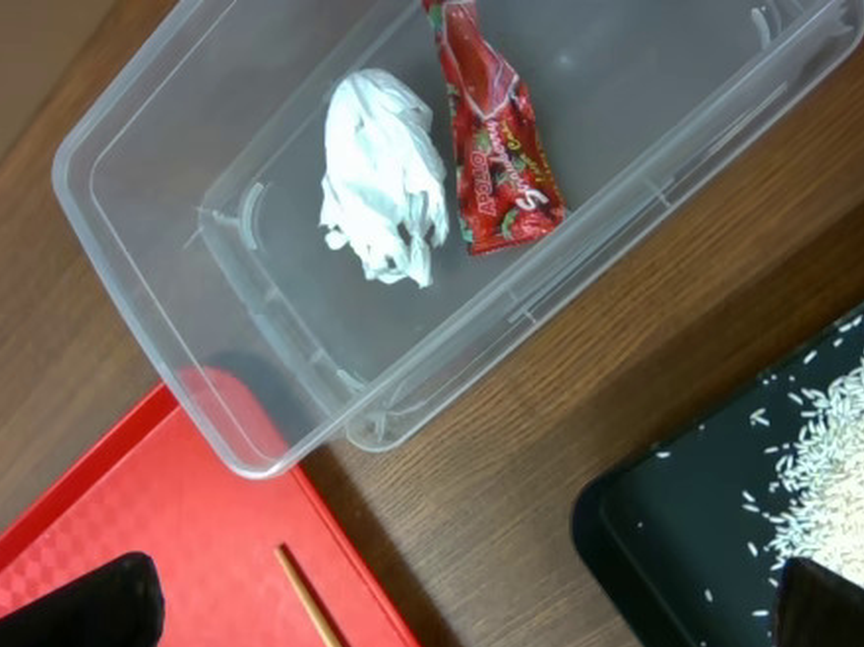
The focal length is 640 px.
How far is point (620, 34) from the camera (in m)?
0.310
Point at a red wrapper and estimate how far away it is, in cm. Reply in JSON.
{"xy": [504, 183], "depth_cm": 30.7}
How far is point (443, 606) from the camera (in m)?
0.341
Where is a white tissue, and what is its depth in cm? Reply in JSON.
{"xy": [386, 174], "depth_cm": 31.6}
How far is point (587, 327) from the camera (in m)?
0.318
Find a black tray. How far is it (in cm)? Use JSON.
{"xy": [662, 524], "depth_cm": 30.6}
